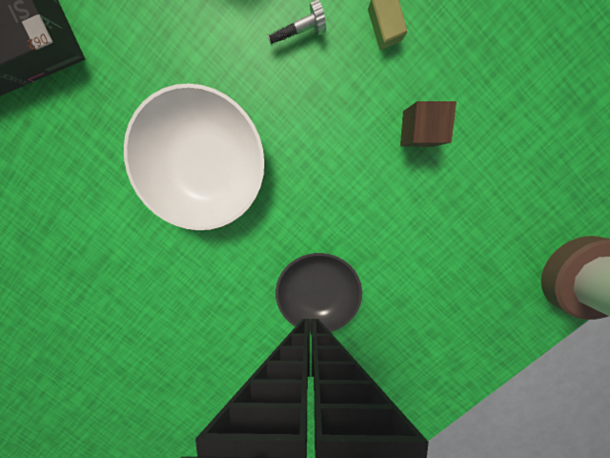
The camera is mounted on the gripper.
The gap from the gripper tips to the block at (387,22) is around 262 mm.
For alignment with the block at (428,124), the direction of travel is right.
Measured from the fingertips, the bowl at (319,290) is 120 mm away.
